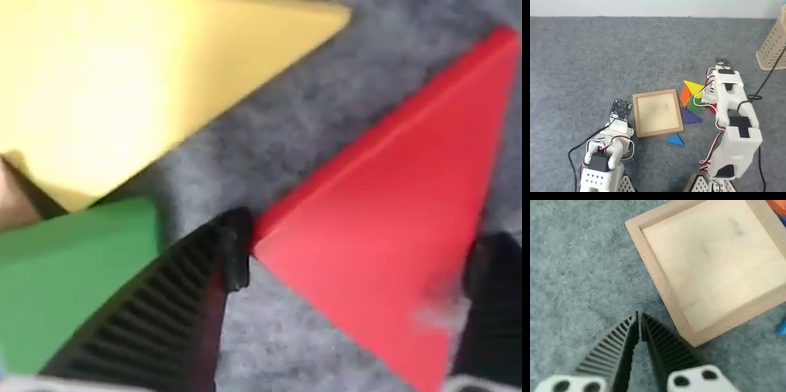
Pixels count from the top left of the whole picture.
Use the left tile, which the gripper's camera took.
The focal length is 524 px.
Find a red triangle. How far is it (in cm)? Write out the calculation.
Pixel: (389, 199)
Edge pixels: (309, 177), (481, 218)
Apparent size = √((481 − 309)² + (218 − 177)²) = 177 px
Real size ≈ 3.6 cm
Depth = focal length × real size ÷ apparent size = 524 × 3.6 ÷ 177 = 10.7 cm
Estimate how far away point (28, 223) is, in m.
0.105
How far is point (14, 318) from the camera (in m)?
0.101
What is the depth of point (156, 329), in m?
0.087
